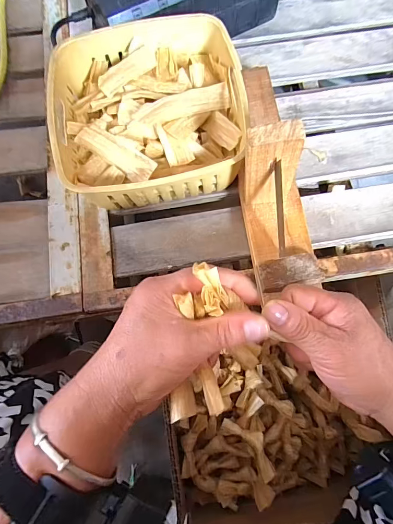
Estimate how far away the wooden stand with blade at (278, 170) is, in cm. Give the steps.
Endpoints: (258, 67), (288, 285)
Actual size: about 20.5 cm
Size in pixels = sqrt((288 - 258)^2 + (285 - 67)^2) = 220 px
Focal length: about 330 px
Distance = focal length * actual size / size in pixels = 330 * 20.5 / 220 = 30.8 cm
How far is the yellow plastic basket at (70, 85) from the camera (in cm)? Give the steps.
Endpoints: (46, 112), (248, 112)
Actual size: about 21.8 cm
Size in pixels = 248 - 46 = 202 px
Distance = focal length * actual size / size in pixels = 330 * 21.8 / 202 = 35.6 cm
